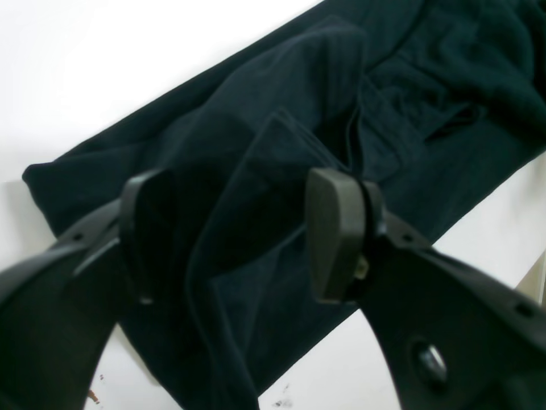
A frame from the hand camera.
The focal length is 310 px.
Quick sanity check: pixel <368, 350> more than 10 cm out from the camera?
yes
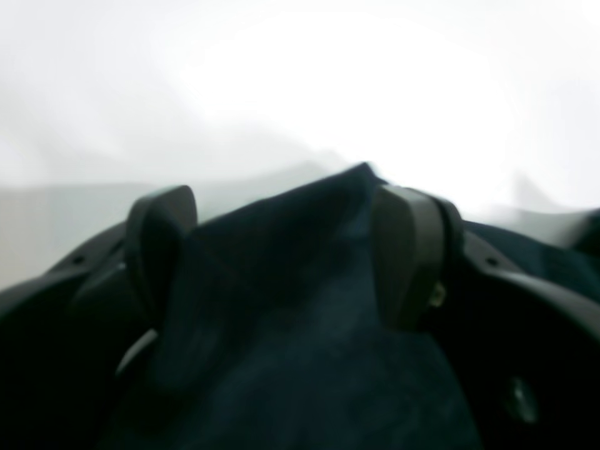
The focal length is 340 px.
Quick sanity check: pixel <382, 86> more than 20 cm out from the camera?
no
